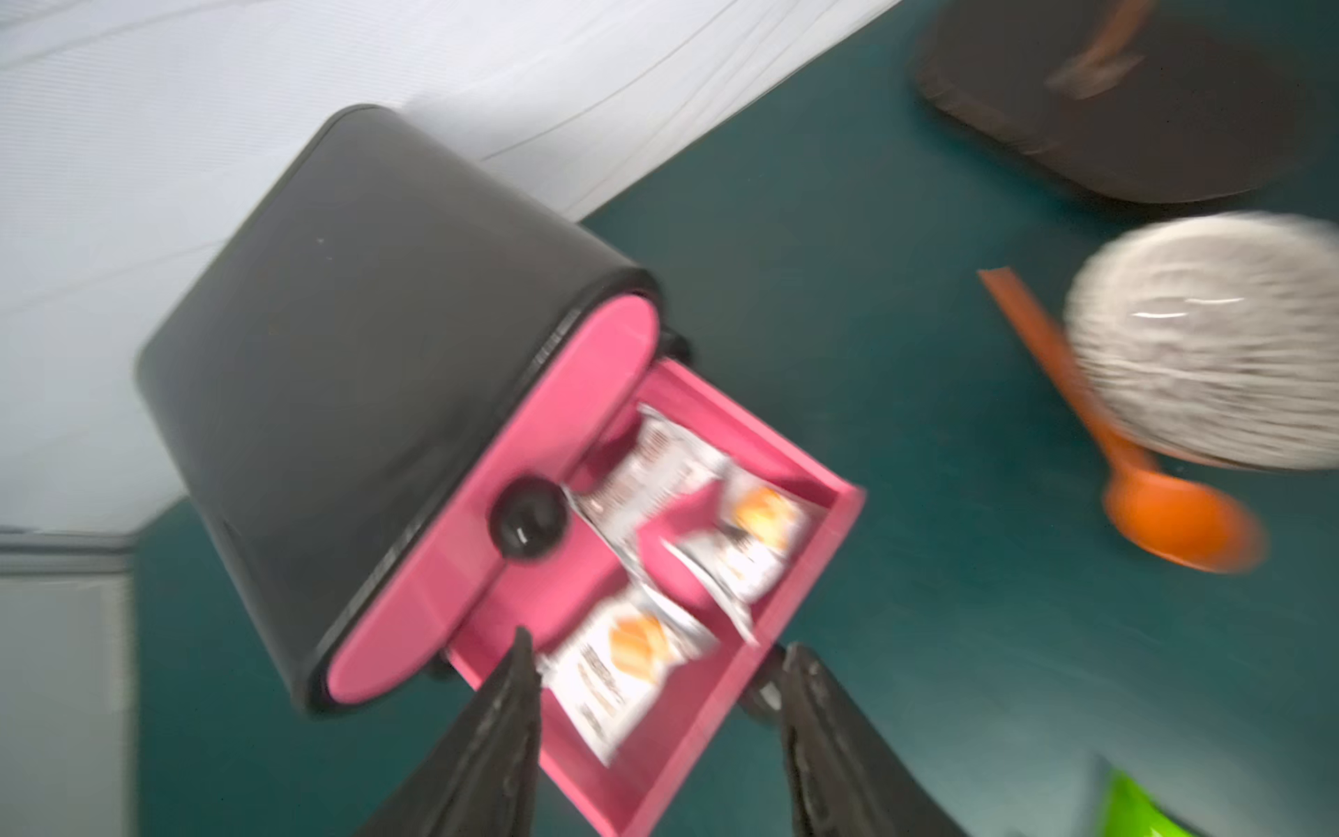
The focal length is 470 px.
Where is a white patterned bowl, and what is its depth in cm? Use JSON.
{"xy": [1201, 309], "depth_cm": 22.8}
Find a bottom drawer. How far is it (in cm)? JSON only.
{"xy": [546, 594], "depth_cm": 23.8}
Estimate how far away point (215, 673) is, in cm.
39.3
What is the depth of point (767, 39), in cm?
35.7
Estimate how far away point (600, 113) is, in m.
0.34
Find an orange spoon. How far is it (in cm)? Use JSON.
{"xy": [1178, 518], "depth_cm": 22.8}
